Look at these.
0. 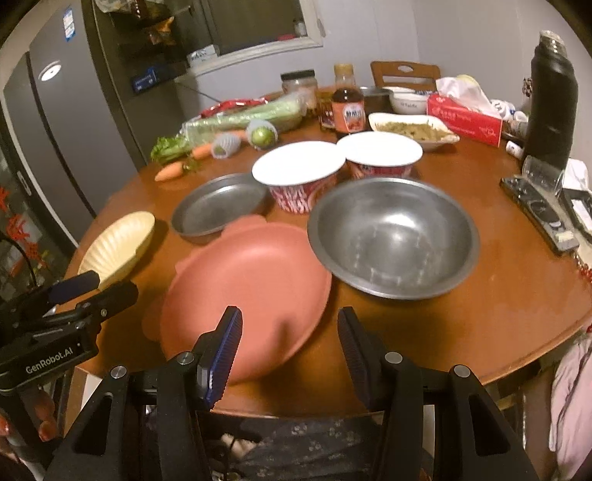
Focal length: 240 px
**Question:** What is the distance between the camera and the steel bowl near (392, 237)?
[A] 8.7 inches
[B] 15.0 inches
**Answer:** [A] 8.7 inches

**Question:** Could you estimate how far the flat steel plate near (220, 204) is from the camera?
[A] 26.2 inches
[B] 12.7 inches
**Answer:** [B] 12.7 inches

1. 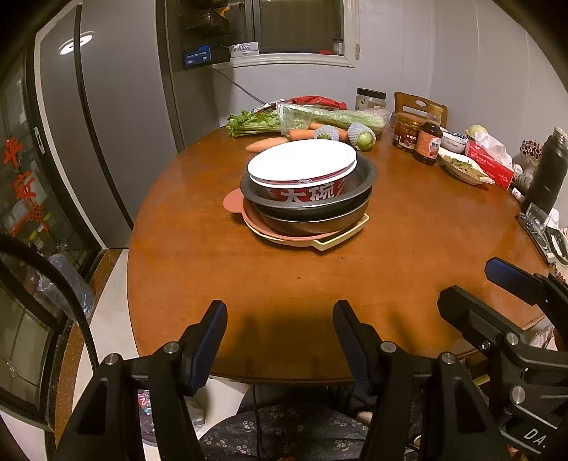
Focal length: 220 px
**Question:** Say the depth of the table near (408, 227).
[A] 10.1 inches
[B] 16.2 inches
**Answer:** [A] 10.1 inches

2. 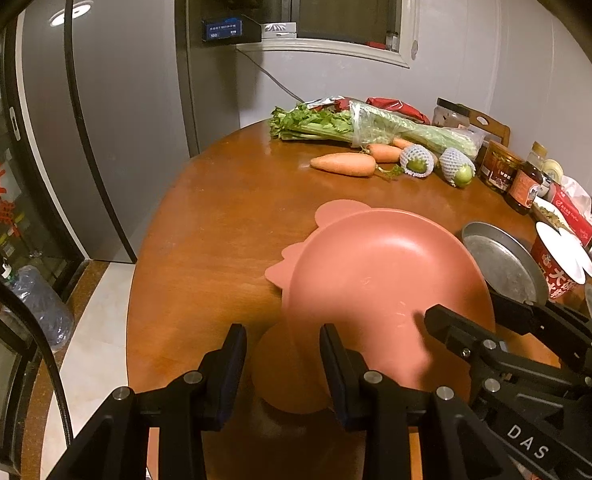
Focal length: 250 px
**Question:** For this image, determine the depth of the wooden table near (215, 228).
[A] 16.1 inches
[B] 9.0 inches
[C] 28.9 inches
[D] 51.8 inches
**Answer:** [B] 9.0 inches

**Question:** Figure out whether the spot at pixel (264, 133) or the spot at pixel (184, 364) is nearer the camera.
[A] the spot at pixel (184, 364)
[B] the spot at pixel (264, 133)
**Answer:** [A] the spot at pixel (184, 364)

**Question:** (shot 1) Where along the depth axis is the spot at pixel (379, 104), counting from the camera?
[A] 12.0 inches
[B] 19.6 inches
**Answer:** [B] 19.6 inches

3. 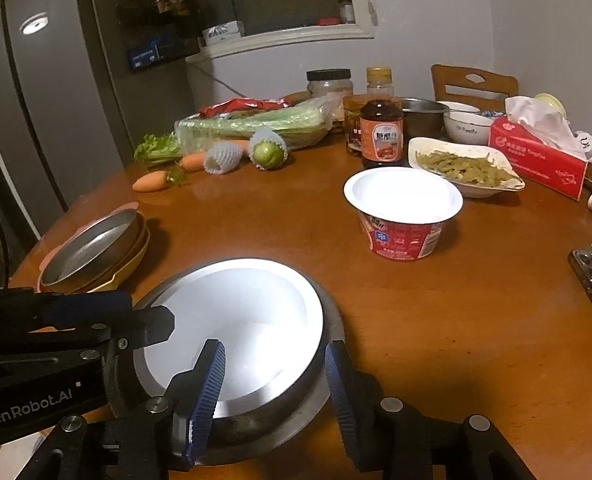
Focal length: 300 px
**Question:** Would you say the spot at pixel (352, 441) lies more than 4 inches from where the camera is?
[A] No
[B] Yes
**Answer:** [A] No

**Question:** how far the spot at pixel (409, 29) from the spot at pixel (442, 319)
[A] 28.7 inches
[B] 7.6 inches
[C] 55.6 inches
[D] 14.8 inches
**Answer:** [C] 55.6 inches

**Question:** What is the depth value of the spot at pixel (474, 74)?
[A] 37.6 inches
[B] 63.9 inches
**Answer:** [A] 37.6 inches

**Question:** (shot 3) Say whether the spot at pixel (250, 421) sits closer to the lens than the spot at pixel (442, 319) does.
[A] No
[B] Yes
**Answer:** [B] Yes

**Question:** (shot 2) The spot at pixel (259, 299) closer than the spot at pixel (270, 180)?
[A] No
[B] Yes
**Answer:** [B] Yes

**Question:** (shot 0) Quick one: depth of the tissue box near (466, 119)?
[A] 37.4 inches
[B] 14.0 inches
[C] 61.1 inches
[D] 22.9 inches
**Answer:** [B] 14.0 inches

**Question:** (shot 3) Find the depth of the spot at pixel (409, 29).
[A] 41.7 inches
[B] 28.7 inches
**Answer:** [A] 41.7 inches

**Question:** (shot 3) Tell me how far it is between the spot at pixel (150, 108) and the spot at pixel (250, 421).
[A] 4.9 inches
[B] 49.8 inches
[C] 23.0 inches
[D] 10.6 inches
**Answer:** [B] 49.8 inches

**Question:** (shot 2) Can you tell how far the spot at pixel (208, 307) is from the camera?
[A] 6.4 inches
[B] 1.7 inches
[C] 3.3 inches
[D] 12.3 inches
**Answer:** [A] 6.4 inches

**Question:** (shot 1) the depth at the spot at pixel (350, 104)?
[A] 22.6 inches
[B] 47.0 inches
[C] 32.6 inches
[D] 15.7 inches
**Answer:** [B] 47.0 inches

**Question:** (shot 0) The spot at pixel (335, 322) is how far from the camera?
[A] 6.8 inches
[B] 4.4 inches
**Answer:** [A] 6.8 inches

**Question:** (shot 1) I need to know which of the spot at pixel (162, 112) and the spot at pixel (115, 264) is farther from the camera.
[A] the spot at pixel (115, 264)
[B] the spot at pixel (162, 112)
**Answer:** [A] the spot at pixel (115, 264)

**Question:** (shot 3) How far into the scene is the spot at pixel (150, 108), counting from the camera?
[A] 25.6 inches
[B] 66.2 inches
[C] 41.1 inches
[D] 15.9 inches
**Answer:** [C] 41.1 inches

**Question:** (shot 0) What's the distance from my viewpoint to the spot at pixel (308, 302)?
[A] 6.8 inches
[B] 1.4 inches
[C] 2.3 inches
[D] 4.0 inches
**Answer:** [A] 6.8 inches

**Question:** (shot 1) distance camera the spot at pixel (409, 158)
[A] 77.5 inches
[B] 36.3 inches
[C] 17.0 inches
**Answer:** [C] 17.0 inches

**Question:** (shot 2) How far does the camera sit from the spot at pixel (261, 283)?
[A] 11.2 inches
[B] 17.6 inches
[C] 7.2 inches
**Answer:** [C] 7.2 inches

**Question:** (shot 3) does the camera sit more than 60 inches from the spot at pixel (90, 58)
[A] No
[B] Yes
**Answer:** [A] No

